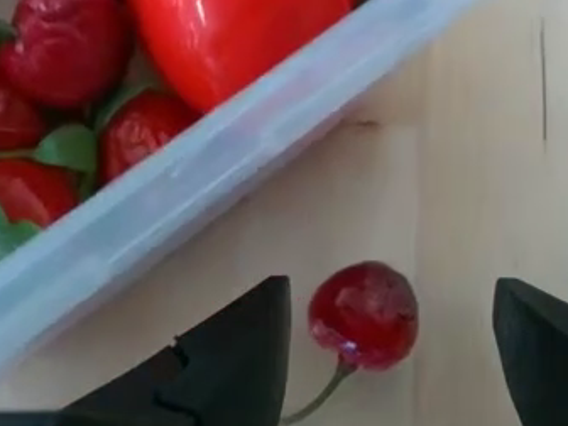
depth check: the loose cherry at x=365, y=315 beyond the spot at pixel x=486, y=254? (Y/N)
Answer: N
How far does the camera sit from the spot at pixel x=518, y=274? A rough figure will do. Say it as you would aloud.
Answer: one hundred thirty-two millimetres
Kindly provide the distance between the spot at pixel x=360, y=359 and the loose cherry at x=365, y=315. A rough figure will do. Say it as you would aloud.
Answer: ten millimetres
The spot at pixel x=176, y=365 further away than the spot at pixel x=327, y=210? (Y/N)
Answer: N
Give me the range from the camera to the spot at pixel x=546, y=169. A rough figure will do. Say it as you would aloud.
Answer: one hundred forty millimetres
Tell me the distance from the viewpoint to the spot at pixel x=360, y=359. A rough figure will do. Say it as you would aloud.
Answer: one hundred fifteen millimetres
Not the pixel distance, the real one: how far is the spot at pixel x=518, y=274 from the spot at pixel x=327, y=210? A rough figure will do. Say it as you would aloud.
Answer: fifty-one millimetres
